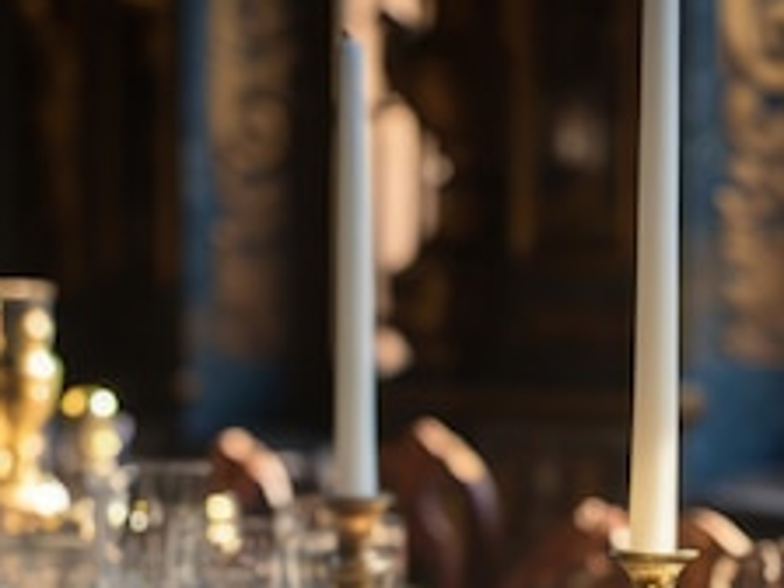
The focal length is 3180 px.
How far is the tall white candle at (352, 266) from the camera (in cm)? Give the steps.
Endpoints: (355, 37), (352, 499)
True span ≈ 33.3 cm
Apparent span = √((355 − 352)² + (499 − 37)²) = 462 px
Distance = focal length × true span / apparent span = 3180 × 33.3 / 462 = 229.2 cm
